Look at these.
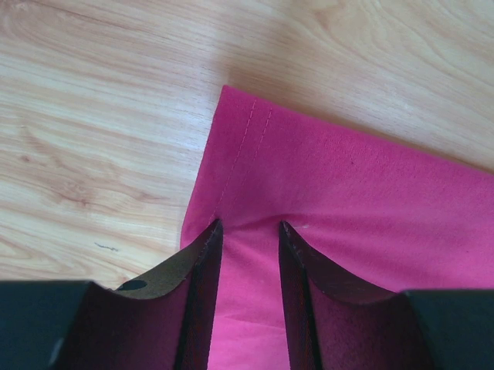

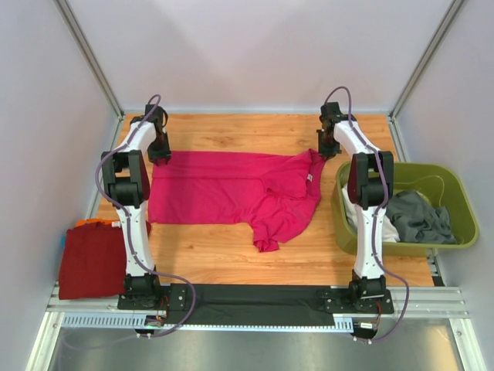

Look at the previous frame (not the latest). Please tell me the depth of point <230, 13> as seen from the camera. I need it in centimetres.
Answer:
It's 10.6 centimetres away.
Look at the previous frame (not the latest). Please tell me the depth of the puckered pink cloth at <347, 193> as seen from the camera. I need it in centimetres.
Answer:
Roughly 13.4 centimetres from the viewpoint.
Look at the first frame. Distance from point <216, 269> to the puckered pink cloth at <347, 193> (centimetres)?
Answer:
Best guess: 6.6 centimetres.
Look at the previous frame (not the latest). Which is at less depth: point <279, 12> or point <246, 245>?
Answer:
Closer: point <279, 12>
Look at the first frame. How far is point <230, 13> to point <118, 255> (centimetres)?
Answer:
Somewhere around 14.1 centimetres.
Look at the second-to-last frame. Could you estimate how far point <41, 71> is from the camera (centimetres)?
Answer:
It's roughly 12.3 centimetres from the lens.
